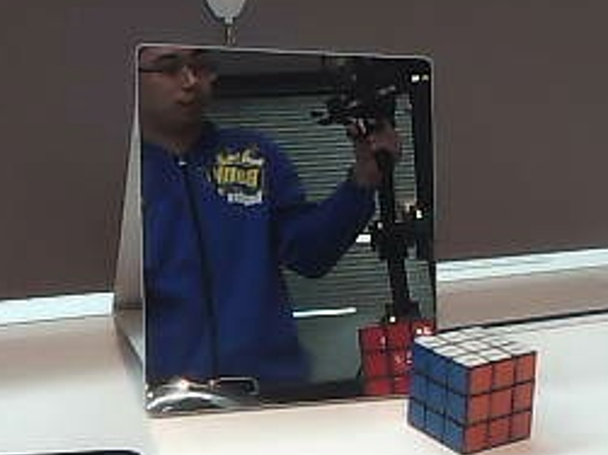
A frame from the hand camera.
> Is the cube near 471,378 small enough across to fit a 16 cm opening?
yes
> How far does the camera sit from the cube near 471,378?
It's 64.8 cm away.
